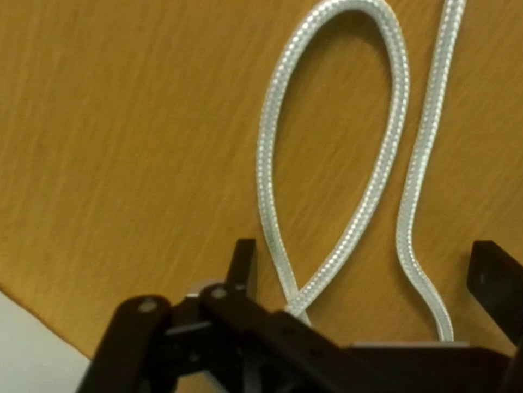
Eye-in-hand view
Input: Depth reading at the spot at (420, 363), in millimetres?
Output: ~87 mm.
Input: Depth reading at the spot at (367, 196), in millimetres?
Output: ~153 mm.
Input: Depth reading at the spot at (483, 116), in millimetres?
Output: ~141 mm.
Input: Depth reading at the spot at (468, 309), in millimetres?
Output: ~173 mm.
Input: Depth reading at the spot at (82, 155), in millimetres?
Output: ~155 mm.
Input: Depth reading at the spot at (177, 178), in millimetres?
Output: ~156 mm.
